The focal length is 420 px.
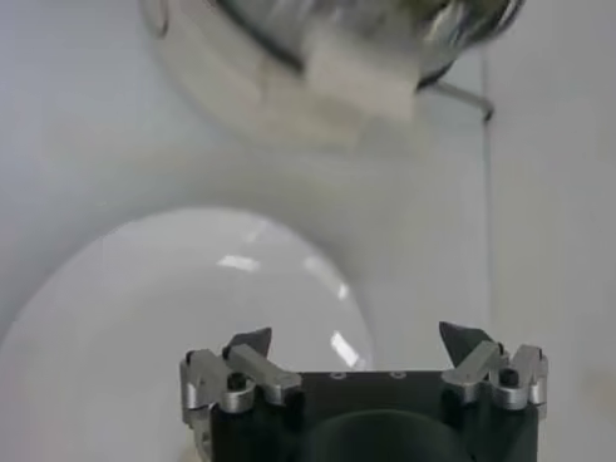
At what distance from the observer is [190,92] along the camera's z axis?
393 millimetres

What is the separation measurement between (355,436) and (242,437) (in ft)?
0.12

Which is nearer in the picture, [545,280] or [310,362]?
[310,362]

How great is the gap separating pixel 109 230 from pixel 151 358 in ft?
0.37

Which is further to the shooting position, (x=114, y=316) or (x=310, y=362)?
(x=310, y=362)

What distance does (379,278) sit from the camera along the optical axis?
0.47 m

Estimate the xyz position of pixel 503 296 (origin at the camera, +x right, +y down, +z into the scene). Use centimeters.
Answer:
(25.7, 8.6, 52.6)

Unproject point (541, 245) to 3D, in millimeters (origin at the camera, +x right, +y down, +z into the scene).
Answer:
(285, 17, 485)

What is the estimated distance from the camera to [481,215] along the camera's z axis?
0.56m

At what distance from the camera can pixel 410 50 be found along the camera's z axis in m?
0.26

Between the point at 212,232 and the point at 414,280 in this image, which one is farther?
the point at 414,280

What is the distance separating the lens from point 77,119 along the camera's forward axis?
36.9 cm

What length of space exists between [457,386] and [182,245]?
281mm

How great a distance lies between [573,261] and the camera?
445 mm

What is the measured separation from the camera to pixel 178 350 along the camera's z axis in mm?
366

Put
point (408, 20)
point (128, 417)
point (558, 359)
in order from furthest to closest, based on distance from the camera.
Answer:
point (558, 359), point (128, 417), point (408, 20)

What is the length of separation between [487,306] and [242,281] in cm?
33.6

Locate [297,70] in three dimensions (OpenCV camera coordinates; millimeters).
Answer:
(-6, -111, 290)

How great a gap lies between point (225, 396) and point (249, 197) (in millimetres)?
295

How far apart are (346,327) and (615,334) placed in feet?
0.89

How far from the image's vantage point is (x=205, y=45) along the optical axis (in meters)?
0.33

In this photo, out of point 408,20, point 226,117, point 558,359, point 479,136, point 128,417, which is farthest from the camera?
point 479,136

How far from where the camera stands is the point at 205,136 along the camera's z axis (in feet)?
1.35
